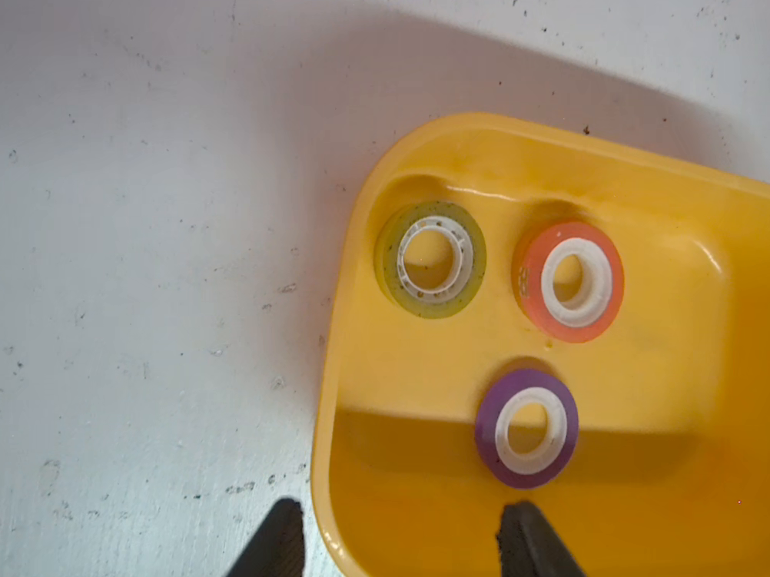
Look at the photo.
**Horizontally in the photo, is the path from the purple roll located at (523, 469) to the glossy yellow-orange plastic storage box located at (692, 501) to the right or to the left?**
right

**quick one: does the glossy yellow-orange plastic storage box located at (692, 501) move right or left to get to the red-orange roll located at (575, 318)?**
left

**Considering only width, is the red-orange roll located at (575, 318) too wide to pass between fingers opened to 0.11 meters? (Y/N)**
N

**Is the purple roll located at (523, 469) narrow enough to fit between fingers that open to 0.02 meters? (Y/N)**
N

